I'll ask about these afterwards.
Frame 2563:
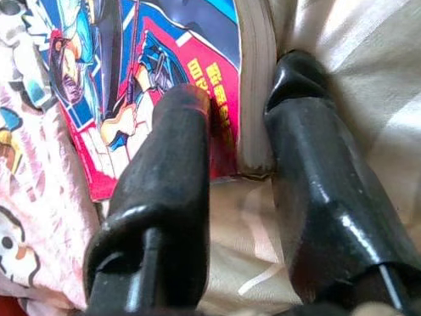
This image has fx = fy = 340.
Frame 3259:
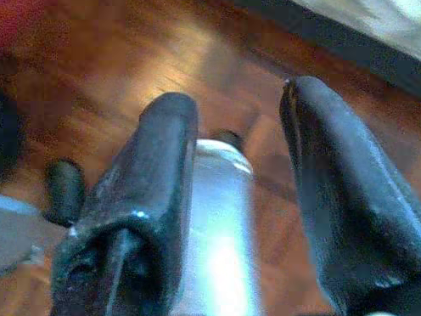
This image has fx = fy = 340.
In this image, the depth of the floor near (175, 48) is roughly 0.64m.
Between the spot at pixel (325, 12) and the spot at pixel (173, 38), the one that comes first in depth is the spot at pixel (325, 12).
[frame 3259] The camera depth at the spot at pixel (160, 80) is 0.65m.
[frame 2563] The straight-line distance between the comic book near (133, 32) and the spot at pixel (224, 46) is 0.05m.
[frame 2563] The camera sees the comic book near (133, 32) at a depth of 0.13m.
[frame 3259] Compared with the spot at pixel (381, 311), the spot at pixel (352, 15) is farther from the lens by 0.33m.
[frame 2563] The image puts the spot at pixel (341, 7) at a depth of 0.07m.
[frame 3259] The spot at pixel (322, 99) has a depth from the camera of 0.08m.
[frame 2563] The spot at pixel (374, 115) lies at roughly 0.08m from the camera.
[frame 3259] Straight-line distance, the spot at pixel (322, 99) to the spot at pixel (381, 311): 0.04m.
